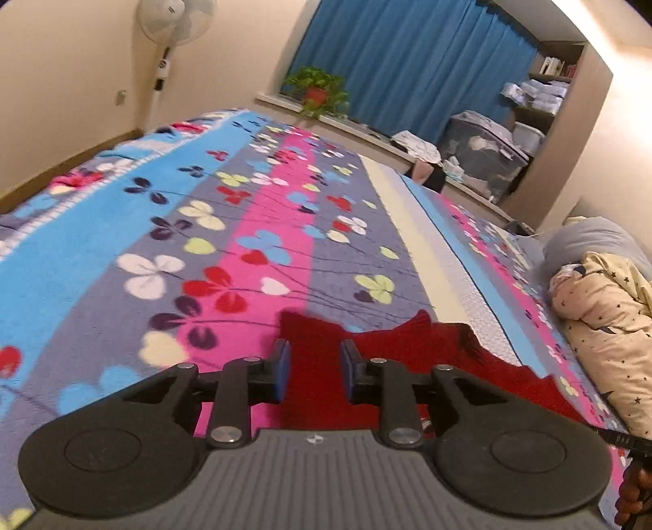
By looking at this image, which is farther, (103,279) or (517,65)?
(517,65)

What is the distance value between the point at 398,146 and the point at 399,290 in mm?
1667

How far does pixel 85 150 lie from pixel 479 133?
2425mm

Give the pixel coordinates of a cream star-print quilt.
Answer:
(603, 317)

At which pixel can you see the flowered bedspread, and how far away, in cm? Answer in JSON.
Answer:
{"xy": [203, 227], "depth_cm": 37.1}

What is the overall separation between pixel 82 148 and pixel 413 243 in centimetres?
160.6

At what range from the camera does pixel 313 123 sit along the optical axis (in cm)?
164.1

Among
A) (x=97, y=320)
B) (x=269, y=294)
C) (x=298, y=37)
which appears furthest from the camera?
(x=298, y=37)

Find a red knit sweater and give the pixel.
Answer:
[411, 364]

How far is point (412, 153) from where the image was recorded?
5.829 ft

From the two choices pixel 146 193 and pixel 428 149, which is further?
pixel 428 149

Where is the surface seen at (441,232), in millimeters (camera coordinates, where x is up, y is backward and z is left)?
(115, -841, -367)

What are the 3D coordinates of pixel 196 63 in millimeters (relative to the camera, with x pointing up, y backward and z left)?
(1189, -1331, 691)

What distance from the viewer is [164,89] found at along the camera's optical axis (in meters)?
1.38

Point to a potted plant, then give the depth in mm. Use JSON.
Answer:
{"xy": [317, 90], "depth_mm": 1661}

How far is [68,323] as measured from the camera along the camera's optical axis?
0.18m

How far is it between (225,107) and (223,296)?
166.6 cm

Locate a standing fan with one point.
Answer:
(171, 28)

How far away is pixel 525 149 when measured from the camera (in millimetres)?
1805

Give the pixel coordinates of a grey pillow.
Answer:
(591, 240)

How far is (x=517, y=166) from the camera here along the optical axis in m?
1.75

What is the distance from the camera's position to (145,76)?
127.8 cm

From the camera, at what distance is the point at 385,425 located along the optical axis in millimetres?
63
